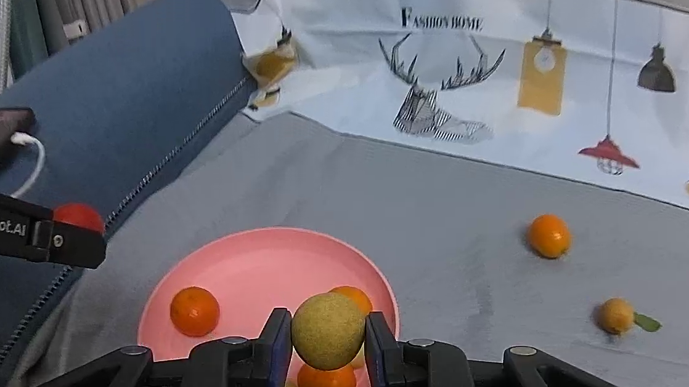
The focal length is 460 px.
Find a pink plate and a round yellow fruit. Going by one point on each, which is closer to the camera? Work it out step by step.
Pink plate: at (256, 272), depth ≈ 39.4 cm
Round yellow fruit: at (328, 324), depth ≈ 13.3 cm
Depths: 13.3 < 39.4
Closer to the camera: round yellow fruit
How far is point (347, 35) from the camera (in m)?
0.653
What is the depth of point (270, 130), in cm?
55.5
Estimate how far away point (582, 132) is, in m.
0.520
